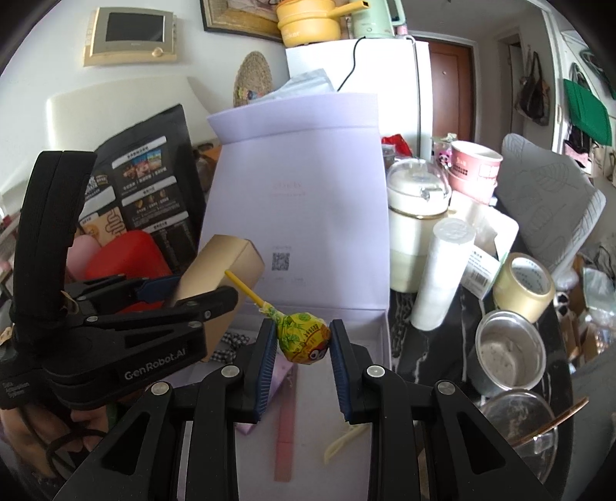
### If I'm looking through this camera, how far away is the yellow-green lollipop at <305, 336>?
~4.2 inches.

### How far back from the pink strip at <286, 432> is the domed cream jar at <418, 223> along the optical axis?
~1.9 inches.

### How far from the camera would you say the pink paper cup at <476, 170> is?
~9.6 inches.

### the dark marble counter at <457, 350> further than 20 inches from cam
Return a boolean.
False

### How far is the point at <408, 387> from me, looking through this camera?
~2.8 inches.

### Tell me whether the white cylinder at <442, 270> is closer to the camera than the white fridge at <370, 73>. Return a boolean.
True

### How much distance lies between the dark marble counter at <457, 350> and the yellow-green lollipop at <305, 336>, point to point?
~8.8 inches.

